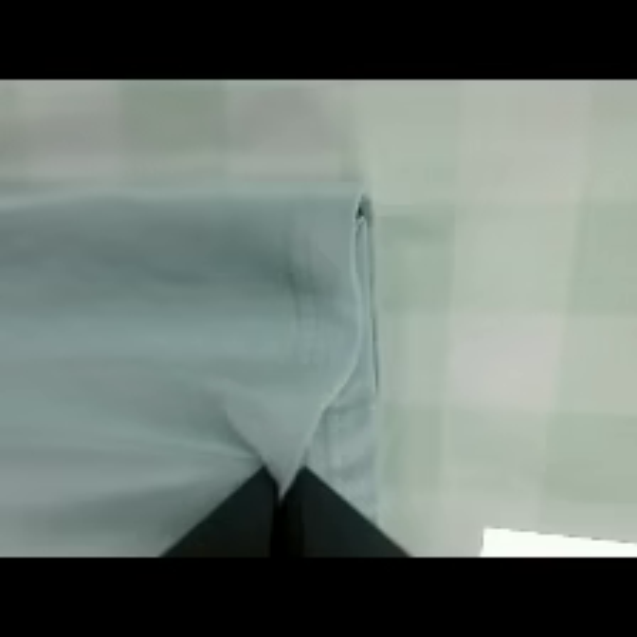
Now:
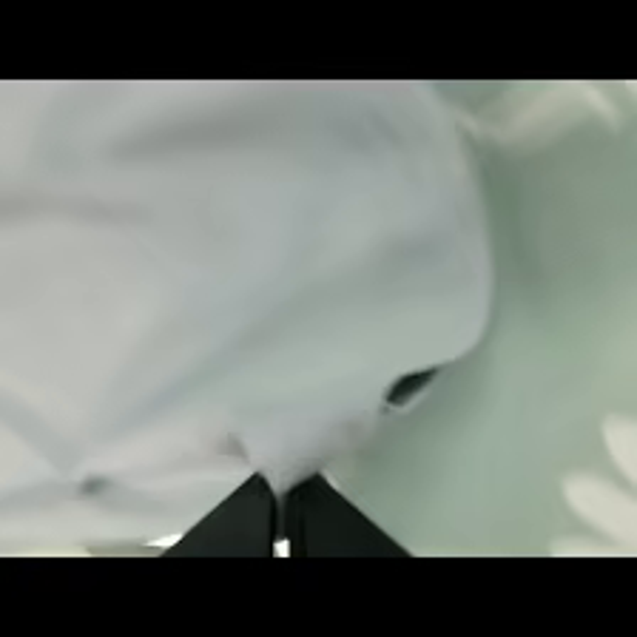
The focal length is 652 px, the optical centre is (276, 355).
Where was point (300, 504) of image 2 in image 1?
on the gripper
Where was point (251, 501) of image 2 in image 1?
on the gripper
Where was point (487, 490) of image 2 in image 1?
out of view
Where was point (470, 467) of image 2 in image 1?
out of view
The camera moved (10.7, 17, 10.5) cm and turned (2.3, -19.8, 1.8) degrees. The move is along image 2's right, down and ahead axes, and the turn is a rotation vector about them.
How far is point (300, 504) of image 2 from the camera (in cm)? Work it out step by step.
Match in image 1: it moves with the camera, so can't triangulate
Estimated depth ≈ 16.3 cm
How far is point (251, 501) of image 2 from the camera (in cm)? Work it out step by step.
Match in image 1: it moves with the camera, so can't triangulate
Estimated depth ≈ 16.0 cm
